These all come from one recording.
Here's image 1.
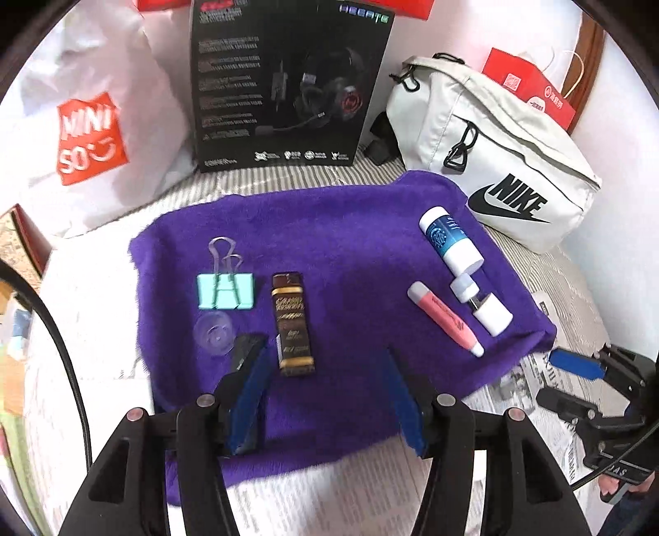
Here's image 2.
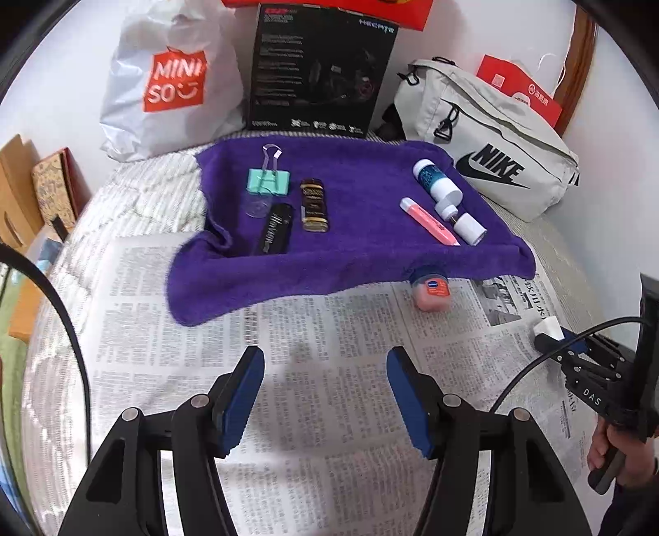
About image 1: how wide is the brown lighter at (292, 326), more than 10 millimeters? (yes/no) Yes.
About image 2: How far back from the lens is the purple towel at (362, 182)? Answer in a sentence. From where the picture was taken, the purple towel at (362, 182) is about 296 millimeters away.
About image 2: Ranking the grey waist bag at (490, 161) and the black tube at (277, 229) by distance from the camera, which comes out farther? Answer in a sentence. Measured from the camera, the farther of the grey waist bag at (490, 161) and the black tube at (277, 229) is the grey waist bag.
